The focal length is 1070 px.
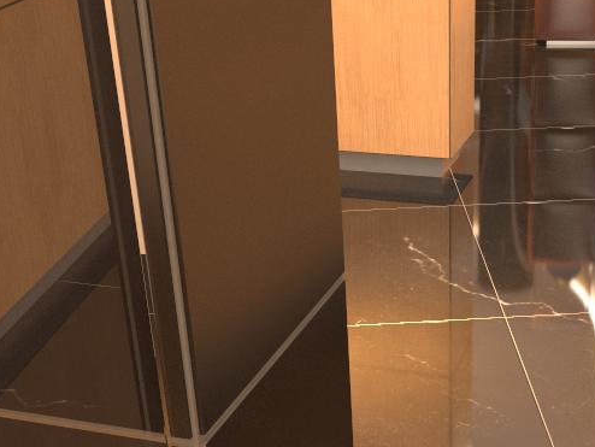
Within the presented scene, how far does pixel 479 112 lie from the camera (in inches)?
213

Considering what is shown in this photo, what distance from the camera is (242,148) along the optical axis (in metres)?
1.03

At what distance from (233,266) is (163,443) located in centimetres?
18

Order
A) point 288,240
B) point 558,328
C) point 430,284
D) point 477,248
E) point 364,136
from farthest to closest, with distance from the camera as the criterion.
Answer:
point 364,136
point 477,248
point 430,284
point 558,328
point 288,240

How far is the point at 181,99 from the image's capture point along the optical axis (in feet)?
2.99

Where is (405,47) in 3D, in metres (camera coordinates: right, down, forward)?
(0.43, -0.70, 4.31)

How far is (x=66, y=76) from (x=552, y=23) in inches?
246

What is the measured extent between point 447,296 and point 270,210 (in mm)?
2378

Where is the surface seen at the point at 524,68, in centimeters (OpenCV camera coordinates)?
(132, -91, 623)

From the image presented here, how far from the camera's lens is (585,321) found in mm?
3192

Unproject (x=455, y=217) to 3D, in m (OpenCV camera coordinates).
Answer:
(0.61, -0.02, 4.06)

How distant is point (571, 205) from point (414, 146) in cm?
71

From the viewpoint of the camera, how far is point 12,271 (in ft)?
2.28

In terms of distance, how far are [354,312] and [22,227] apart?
2680mm

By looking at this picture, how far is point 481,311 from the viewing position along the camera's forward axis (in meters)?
3.30

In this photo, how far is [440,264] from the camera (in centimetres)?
366

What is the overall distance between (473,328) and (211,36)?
2372mm

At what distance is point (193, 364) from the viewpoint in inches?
38.4

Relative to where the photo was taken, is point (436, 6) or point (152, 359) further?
point (436, 6)

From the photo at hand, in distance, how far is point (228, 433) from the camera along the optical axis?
1.05 meters

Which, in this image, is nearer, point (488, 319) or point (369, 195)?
point (488, 319)

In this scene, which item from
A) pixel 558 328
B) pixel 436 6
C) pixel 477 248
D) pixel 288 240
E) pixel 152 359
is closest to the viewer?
pixel 152 359

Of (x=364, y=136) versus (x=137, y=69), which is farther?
(x=364, y=136)
